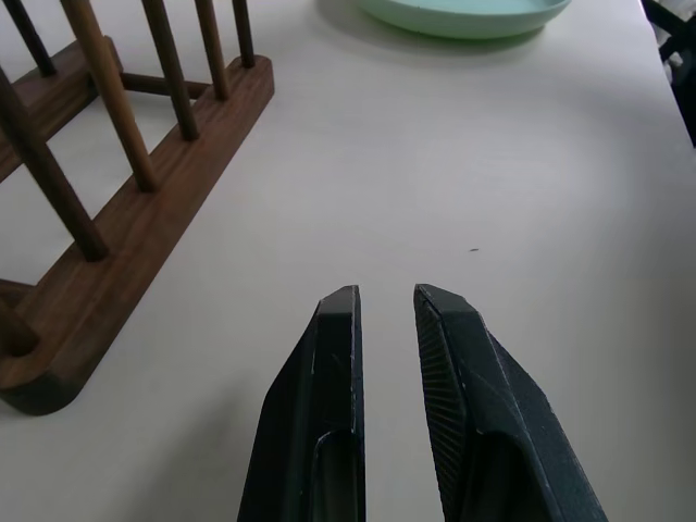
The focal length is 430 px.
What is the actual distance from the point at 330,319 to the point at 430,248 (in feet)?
0.351

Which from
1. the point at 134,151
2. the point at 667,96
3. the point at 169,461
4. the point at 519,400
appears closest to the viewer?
the point at 519,400

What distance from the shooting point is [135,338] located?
5.87 inches

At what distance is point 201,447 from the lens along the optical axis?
125 millimetres

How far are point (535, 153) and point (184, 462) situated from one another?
0.699 feet

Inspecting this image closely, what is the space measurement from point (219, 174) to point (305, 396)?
16.4cm

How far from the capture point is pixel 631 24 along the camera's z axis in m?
0.351

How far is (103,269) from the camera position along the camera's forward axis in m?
0.146

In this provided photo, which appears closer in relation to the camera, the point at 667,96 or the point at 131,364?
the point at 131,364

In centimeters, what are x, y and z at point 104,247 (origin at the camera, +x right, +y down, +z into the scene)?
(-8.5, -0.5, 14.8)

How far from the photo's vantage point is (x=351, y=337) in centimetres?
7.3

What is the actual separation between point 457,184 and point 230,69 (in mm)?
140

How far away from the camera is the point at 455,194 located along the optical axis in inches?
7.91

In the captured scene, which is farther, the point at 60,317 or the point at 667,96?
the point at 667,96

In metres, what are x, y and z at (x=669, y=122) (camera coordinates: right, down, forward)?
(0.194, -0.085, 0.255)

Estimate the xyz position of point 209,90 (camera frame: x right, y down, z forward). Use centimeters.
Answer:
(-7.1, -8.8, 21.9)

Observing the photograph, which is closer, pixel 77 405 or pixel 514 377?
pixel 514 377

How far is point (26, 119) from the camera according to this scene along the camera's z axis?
0.374ft

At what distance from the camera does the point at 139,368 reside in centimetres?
14.2

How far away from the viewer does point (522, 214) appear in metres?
0.194

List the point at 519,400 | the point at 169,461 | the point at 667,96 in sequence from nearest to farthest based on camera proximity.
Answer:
the point at 519,400, the point at 169,461, the point at 667,96

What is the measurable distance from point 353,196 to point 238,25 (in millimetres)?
113
